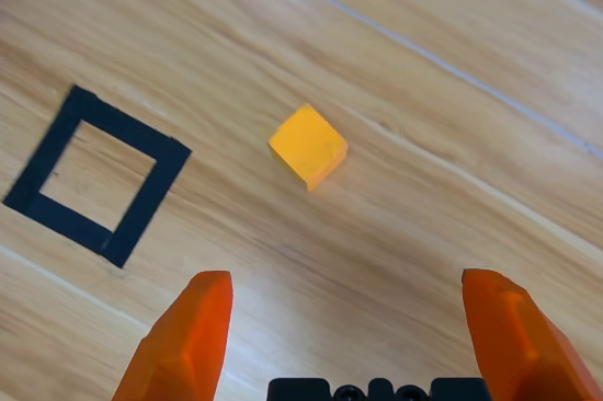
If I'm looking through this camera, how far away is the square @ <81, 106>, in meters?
Roughly 0.317 m.
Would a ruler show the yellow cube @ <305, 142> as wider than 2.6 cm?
Yes
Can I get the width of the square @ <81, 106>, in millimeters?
Somewhere near 100 mm.
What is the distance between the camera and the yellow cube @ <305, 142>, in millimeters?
The camera is 284 mm from the yellow cube @ <305, 142>.
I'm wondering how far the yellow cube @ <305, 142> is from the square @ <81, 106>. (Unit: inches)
Looks like 6.9 in.
